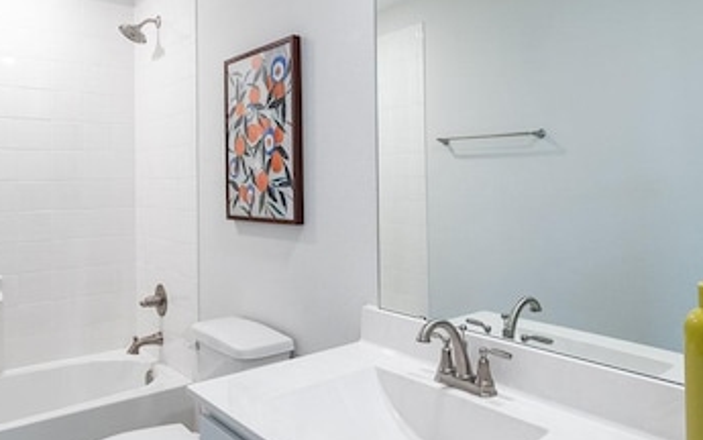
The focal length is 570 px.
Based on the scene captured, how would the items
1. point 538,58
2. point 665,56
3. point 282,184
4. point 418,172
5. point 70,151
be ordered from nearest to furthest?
1. point 665,56
2. point 538,58
3. point 418,172
4. point 282,184
5. point 70,151

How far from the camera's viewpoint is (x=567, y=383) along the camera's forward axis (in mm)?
1226

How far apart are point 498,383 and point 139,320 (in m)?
2.35

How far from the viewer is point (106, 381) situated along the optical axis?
2972mm

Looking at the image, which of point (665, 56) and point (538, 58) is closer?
point (665, 56)

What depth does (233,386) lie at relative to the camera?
135 centimetres

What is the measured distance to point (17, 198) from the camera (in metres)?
2.76

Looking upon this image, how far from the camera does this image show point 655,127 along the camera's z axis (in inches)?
44.3

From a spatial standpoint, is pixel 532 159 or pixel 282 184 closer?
pixel 532 159

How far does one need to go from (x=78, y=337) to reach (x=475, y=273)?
7.78 feet

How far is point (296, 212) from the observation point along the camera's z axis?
1.90 meters

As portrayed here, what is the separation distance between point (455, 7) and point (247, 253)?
1209 mm

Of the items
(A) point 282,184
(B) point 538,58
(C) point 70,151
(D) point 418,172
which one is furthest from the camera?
(C) point 70,151

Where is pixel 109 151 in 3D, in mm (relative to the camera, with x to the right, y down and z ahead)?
(-1334, -381, 3046)

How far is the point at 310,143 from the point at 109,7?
190 centimetres

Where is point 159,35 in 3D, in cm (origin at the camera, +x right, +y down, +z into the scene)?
(-98, -95, 280)

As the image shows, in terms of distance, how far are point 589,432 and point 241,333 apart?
122 centimetres

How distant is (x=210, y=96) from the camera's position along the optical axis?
2.38m

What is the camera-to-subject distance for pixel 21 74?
2735mm

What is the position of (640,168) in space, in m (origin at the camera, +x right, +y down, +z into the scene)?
(0.57, -0.11, 1.15)

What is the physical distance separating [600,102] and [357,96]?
27.6 inches

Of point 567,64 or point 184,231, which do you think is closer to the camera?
point 567,64

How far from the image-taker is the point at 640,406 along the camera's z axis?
3.63 ft
